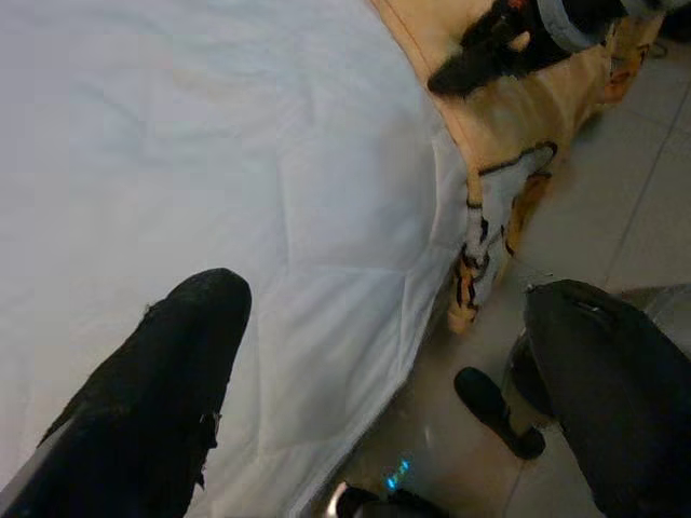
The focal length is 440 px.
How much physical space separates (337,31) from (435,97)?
0.098 m

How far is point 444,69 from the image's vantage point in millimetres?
337

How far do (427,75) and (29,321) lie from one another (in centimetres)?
32.4

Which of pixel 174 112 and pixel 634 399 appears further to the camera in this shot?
pixel 174 112

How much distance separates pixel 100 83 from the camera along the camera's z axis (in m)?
0.340

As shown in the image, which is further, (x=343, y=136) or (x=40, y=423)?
(x=343, y=136)

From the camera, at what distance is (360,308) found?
0.307m

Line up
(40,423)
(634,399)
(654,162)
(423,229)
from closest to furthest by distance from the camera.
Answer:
(634,399) < (40,423) < (423,229) < (654,162)

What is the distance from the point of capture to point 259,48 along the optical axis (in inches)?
13.95

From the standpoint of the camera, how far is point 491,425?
31.84 inches

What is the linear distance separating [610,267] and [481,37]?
0.756 metres

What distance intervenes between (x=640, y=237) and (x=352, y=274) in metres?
0.892

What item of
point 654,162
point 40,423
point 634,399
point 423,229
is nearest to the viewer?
point 634,399

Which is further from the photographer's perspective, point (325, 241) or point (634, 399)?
point (325, 241)

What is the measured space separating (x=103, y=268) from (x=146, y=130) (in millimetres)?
110

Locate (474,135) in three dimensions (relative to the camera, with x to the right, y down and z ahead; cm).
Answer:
(10.3, -10.4, 36.7)

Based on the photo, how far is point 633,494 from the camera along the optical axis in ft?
0.215

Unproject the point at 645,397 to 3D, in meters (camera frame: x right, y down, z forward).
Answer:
(0.044, 0.021, 0.066)

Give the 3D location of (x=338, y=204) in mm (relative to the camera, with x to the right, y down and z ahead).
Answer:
(-8, -39, 311)

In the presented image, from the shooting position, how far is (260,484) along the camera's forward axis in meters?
0.278

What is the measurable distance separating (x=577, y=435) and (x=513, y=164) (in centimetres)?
36.9

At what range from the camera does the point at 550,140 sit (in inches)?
18.16

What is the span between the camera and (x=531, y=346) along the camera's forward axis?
0.101 metres
